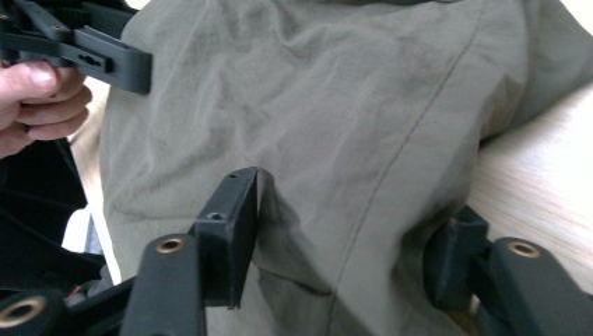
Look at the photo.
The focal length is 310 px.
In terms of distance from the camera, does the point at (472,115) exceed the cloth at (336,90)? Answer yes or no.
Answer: No.
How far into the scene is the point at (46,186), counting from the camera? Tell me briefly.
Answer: Roughly 115.2 centimeters.
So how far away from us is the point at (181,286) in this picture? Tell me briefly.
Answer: Roughly 5.4 centimeters from the viewpoint.
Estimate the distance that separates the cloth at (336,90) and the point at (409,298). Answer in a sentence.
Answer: I'd say 6.1 centimeters.
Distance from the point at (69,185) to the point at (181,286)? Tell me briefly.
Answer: Just about 146.3 centimeters.
